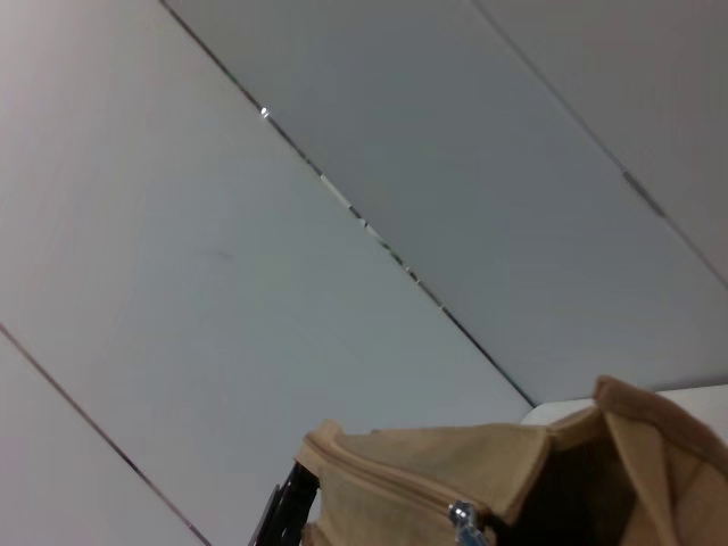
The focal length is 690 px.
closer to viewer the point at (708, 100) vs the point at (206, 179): the point at (708, 100)
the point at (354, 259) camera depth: 35.0 in
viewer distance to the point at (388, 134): 29.5 in
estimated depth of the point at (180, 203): 33.3 in
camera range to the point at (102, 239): 32.1 in
